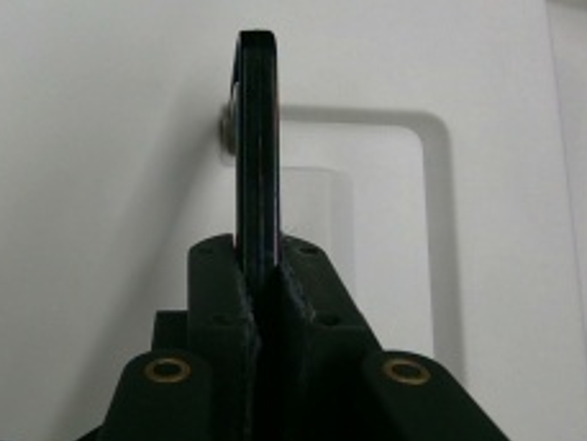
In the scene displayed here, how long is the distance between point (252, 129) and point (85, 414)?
8.8cm

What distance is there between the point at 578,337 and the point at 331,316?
13.8 cm

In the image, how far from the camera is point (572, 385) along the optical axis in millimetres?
186

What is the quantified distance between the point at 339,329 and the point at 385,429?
1.7 centimetres

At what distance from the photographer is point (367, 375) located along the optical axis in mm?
73

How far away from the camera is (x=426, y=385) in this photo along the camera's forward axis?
0.235 ft

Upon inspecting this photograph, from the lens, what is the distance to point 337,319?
82 millimetres

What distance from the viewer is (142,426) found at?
0.060 m

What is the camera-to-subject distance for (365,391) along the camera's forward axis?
71 mm

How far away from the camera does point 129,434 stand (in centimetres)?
5.8

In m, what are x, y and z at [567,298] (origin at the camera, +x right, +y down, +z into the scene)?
(0.086, 0.025, 0.192)

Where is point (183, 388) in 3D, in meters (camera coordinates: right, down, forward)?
(-0.014, 0.021, 0.067)

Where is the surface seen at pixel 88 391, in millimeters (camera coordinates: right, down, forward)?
(-54, 45, 140)

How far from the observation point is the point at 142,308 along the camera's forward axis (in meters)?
0.151

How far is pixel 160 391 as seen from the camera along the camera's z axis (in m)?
0.066
